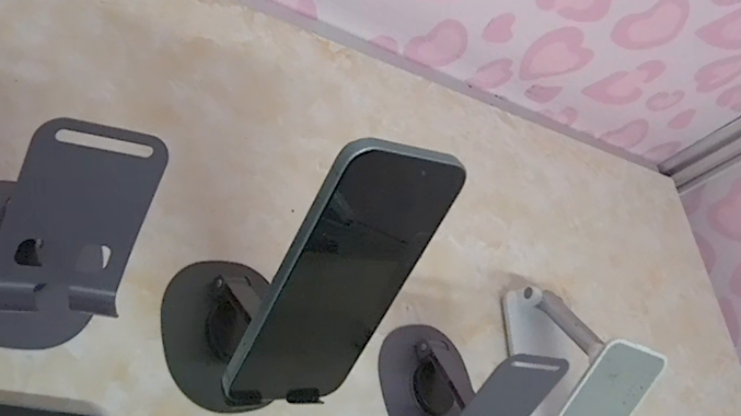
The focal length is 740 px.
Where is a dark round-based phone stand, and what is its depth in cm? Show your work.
Position in the image: (206, 323)
Edges: (212, 410), (215, 262)
Size in pixels = √((215 - 212)² + (410 - 262)²) = 148 px
True size ≈ 7.8 cm
Depth = focal length × true size / size in pixels = 740 × 7.8 / 148 = 39.0 cm
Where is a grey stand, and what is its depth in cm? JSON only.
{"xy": [38, 237], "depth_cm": 31.3}
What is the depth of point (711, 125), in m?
0.85
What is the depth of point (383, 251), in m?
0.34
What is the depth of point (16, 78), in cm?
41.6
